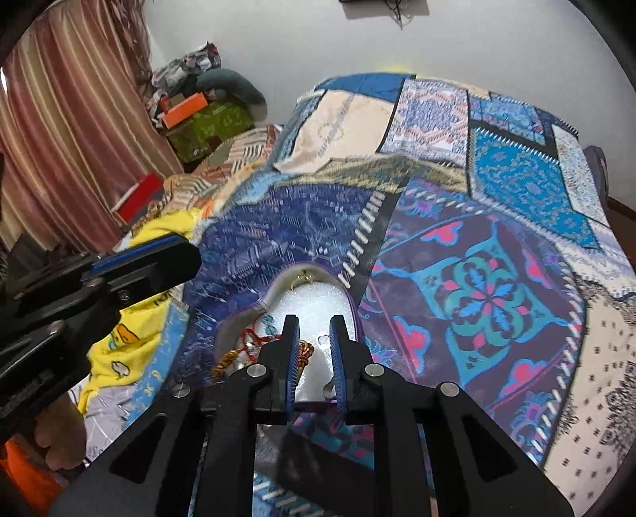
Q1. depth from camera for the spot at (492, 234)
I need it in meters.
A1. 0.163 meters

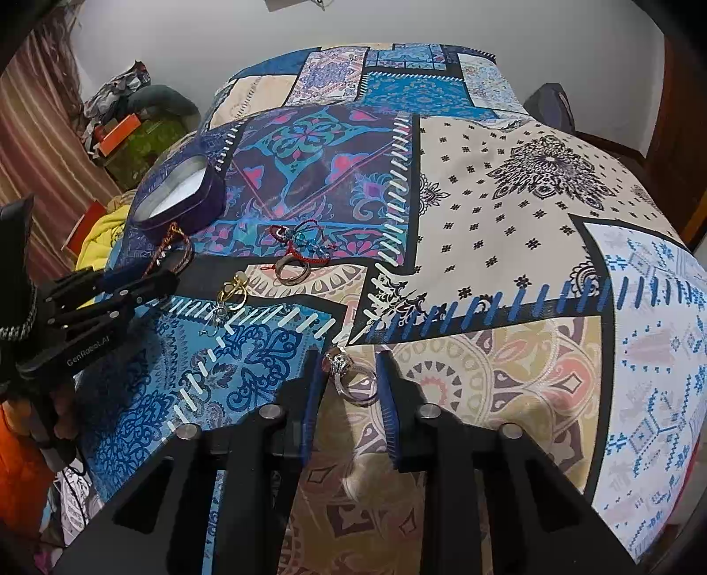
Q2. depth from camera for the spot at (277, 412)
I need it in meters.
A2. 0.076 meters

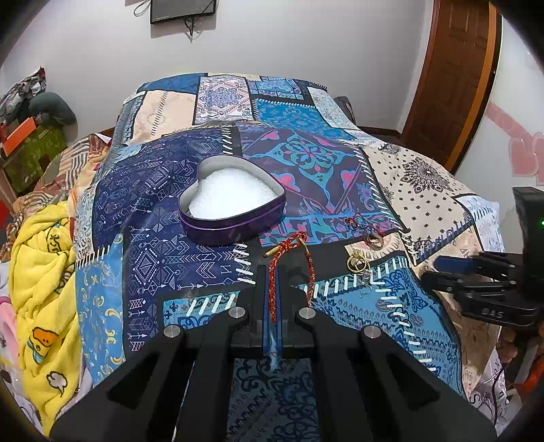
Q3. depth from camera for the spot at (259, 146)
I need it in meters.
A3. 0.276 meters

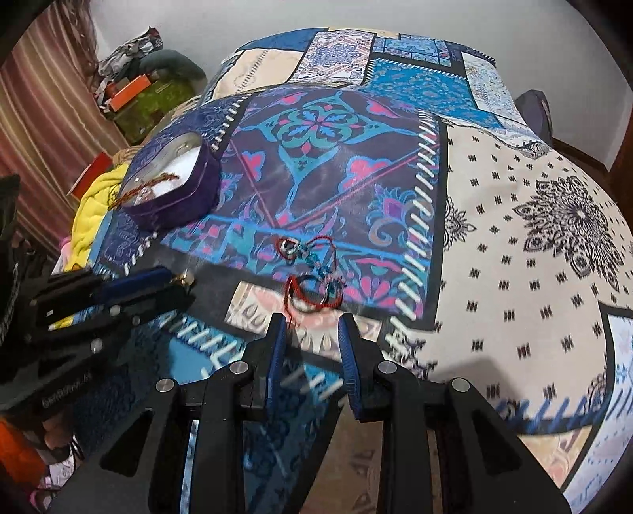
Q4. depth from camera for the spot at (137, 106)
I need it in meters.
A4. 0.987 meters

